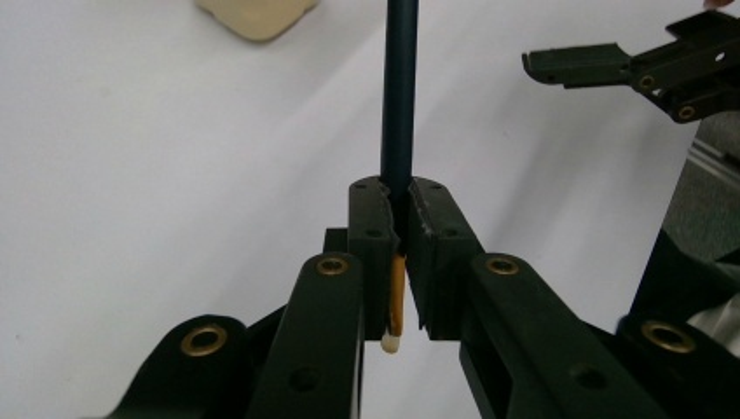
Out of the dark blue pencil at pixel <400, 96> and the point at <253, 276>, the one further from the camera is the point at <253, 276>.
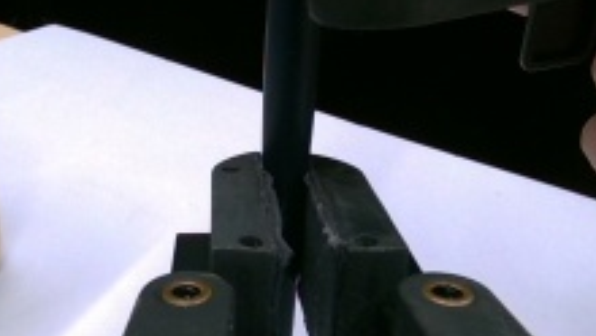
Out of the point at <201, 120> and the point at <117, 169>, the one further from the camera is the point at <201, 120>.
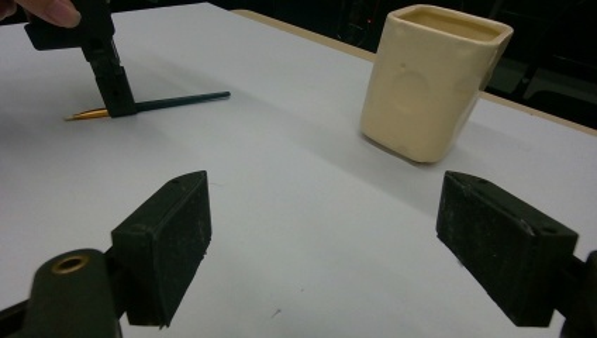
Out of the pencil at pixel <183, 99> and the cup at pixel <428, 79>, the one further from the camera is the pencil.
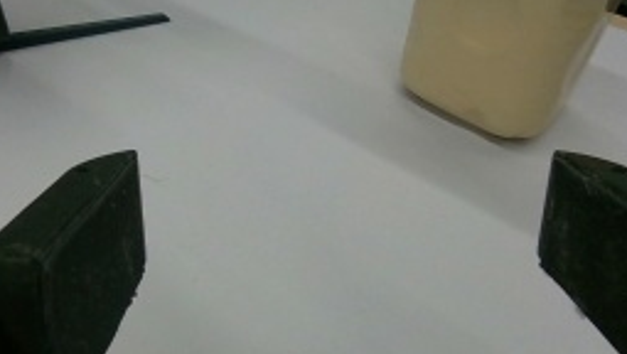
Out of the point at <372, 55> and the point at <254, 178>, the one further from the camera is the point at <372, 55>.
